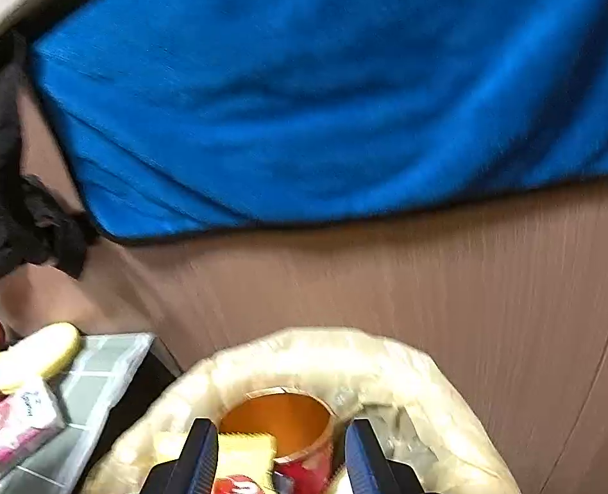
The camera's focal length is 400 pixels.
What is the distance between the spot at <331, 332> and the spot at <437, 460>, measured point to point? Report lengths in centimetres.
11 cm
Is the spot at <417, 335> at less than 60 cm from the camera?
yes
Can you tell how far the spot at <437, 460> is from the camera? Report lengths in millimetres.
164 mm
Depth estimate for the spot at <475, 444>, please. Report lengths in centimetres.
16 cm
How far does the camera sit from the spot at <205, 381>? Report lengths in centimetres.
24 cm
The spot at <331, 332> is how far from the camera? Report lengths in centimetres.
25 cm
